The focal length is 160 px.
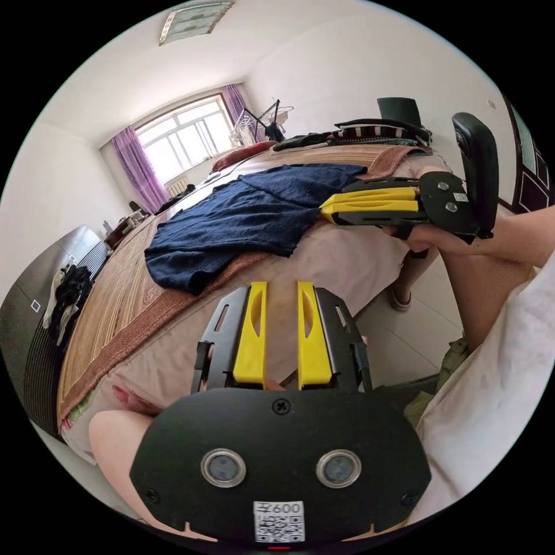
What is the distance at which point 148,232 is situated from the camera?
830mm

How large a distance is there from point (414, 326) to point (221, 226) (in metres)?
1.034

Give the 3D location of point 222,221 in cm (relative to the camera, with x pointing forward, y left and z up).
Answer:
(36.8, 14.0, 15.1)

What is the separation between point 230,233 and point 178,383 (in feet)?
0.902

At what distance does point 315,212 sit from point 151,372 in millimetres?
375

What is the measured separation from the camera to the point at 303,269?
24.1 cm

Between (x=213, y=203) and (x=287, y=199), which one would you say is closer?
(x=287, y=199)

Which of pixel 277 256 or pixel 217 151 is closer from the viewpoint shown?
pixel 277 256

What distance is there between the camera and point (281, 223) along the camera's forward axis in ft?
0.910

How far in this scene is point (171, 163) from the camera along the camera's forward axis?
140.75 inches

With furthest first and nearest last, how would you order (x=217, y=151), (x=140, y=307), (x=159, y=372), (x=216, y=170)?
(x=217, y=151) > (x=216, y=170) > (x=140, y=307) > (x=159, y=372)

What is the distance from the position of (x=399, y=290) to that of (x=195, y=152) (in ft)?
20.111

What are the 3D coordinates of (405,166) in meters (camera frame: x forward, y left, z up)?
(0.327, -0.377, 0.349)

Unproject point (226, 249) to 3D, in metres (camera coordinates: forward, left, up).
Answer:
(0.261, 0.089, 0.056)

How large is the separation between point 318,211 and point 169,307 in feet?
0.957

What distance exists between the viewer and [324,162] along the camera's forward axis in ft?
1.649

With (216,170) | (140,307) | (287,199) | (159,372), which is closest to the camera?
(159,372)

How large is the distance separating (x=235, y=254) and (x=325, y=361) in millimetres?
218

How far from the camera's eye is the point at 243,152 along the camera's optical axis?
158.5cm

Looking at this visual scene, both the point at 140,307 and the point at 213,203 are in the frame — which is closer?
the point at 140,307

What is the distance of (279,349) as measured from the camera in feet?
0.772

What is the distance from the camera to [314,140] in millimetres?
819

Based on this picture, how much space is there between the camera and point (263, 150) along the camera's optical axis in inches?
65.82
